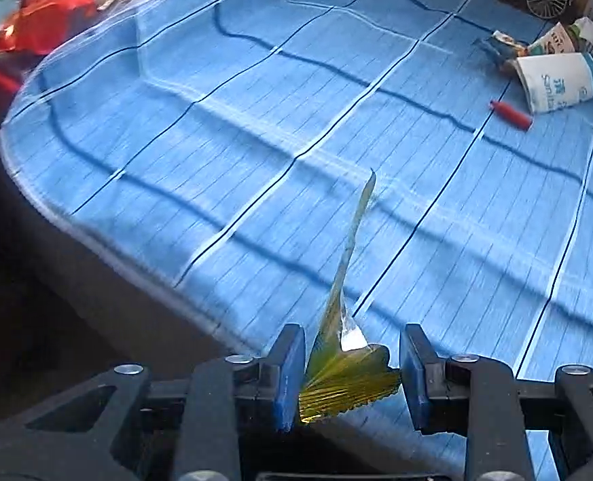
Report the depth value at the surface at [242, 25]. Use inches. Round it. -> 20 inches
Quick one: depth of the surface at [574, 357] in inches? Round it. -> 12 inches
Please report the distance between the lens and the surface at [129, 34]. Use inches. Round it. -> 16 inches
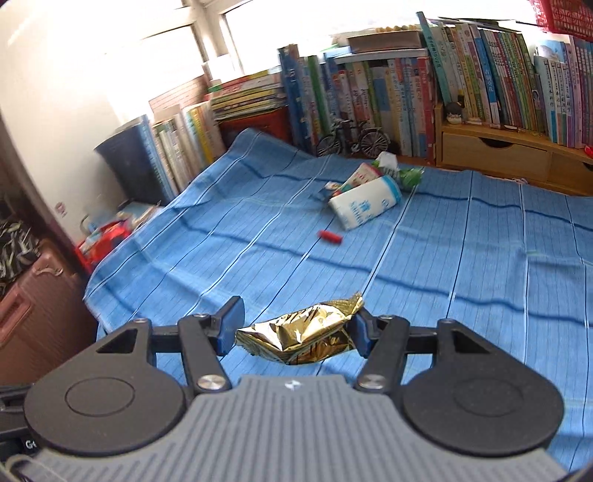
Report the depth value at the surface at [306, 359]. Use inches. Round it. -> 5 inches
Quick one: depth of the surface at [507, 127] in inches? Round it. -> 16 inches
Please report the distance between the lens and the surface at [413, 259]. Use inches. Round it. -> 14 inches
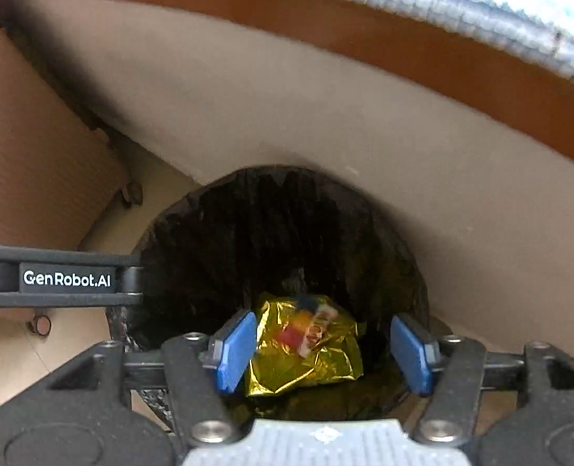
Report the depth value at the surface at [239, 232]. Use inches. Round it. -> 18 inches
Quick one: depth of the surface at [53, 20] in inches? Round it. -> 19 inches
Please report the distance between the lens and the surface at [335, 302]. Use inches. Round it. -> 19 inches
